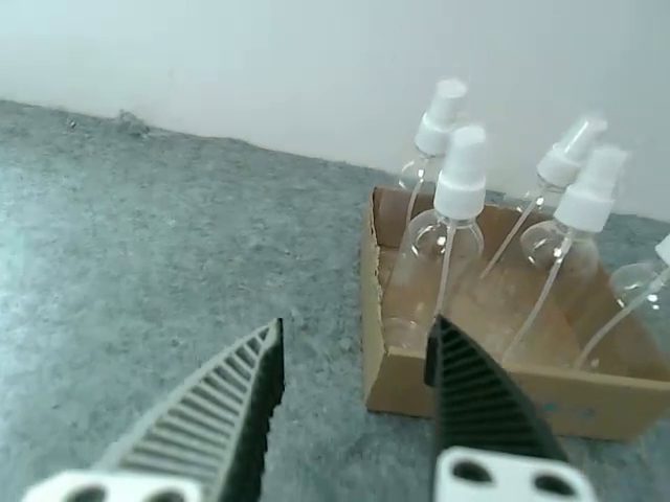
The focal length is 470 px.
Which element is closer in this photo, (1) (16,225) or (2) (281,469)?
(2) (281,469)

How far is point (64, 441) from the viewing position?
223mm

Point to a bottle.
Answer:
[445,235]

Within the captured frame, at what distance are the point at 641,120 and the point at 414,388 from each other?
38.2 cm

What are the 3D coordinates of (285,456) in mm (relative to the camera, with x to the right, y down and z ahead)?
(-24, 104, 244)

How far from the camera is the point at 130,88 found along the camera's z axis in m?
0.475

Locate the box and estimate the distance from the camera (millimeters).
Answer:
[588, 406], 257 millimeters

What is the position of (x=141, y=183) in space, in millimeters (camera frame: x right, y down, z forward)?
(-155, -58, 385)

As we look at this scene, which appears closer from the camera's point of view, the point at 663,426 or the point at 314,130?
the point at 663,426

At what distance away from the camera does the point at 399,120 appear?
1.563 feet

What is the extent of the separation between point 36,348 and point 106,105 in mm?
311

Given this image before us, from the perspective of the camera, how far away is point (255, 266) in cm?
33.2

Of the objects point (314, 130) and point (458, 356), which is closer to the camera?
point (458, 356)

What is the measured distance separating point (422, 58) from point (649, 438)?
0.349 metres

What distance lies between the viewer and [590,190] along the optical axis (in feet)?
0.790

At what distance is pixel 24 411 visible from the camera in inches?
9.12

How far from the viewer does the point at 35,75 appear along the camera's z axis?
1.560 feet

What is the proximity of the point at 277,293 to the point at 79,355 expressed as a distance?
4.75 inches

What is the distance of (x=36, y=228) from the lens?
1.092 feet
